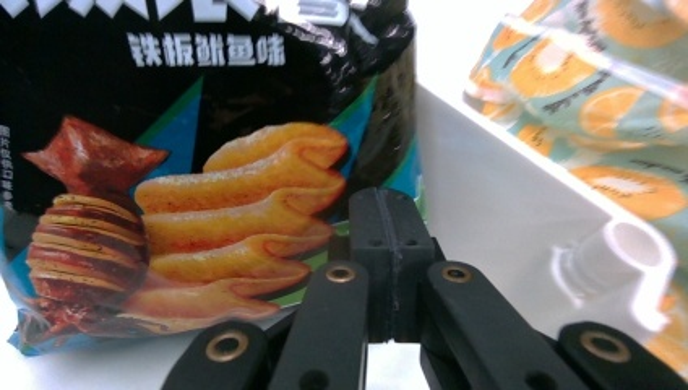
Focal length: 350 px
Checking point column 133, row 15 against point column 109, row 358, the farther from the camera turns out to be point column 109, row 358.
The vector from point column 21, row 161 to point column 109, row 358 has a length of 9.8cm.
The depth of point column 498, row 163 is 13.1cm.
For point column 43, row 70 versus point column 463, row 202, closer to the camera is point column 43, row 70.
